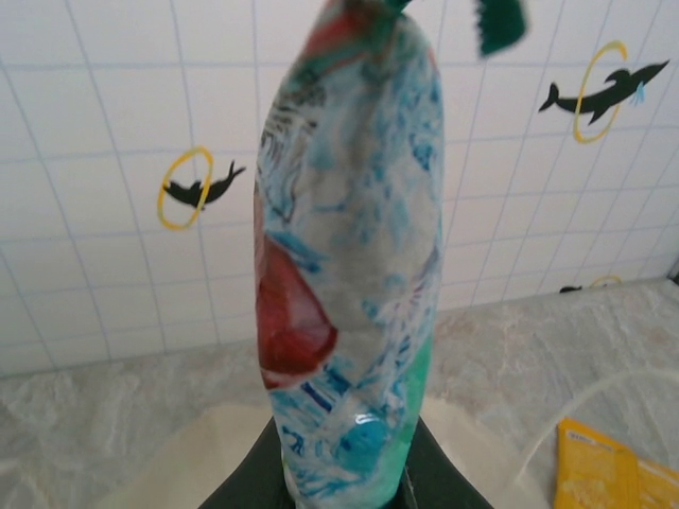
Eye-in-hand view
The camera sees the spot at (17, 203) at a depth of 43.4 centimetres.
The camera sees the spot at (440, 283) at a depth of 66.8 centimetres.
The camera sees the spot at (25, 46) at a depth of 36.1 centimetres.
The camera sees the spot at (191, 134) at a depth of 44.0 centimetres.
